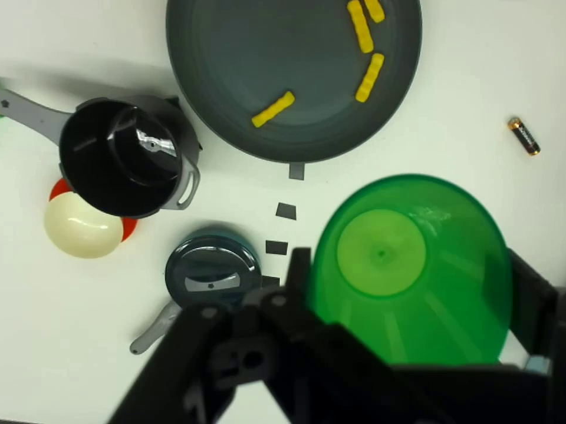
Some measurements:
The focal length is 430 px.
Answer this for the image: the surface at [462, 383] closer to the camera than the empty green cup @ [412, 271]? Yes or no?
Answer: yes
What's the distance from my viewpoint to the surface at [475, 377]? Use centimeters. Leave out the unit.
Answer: 9.0
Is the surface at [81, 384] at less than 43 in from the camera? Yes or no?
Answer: yes
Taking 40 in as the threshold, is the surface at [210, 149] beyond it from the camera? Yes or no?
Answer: no
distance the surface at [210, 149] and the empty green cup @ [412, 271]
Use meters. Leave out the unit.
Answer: 0.354
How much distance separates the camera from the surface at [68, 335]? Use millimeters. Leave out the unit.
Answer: 589
